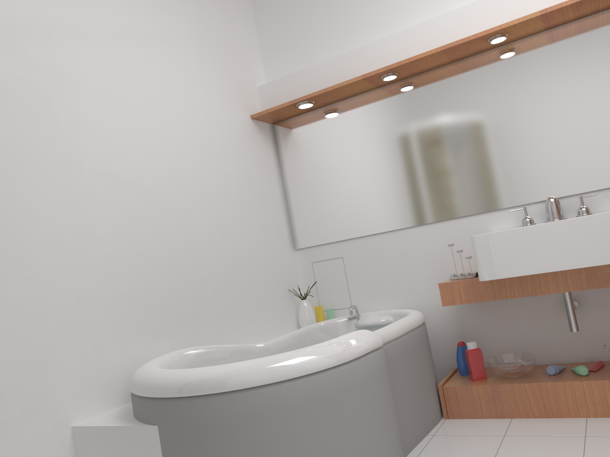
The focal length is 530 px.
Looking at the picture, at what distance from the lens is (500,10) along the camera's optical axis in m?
2.79

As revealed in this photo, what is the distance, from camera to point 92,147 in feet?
7.56

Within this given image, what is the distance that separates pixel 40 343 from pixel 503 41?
8.58ft

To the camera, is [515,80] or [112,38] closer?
[112,38]

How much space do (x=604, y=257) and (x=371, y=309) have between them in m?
1.46

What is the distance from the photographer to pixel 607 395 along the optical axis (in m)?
2.41

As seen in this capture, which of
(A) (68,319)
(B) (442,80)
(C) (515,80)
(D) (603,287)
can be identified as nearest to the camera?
(A) (68,319)

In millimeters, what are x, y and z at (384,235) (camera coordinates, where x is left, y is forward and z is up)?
(-496, 3297, -46)

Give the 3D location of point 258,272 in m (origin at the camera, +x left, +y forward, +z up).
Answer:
(0.28, 3.20, -0.26)

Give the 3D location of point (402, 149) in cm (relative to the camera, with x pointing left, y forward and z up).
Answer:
(-59, 322, 48)

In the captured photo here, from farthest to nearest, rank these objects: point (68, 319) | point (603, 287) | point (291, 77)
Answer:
point (291, 77)
point (603, 287)
point (68, 319)

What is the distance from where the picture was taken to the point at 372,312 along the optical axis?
327 centimetres

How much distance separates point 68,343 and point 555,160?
2500 mm

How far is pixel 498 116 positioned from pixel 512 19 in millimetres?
505

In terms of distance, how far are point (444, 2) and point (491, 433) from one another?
236 cm

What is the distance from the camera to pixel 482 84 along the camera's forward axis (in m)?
2.97

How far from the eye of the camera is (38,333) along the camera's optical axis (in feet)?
6.35

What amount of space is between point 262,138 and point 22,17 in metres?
1.65

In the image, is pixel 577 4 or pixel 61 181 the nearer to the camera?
pixel 61 181

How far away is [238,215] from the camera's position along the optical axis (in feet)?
10.3

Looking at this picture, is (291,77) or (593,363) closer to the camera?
(593,363)

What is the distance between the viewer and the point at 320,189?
3501 millimetres

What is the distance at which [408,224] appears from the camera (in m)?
3.21
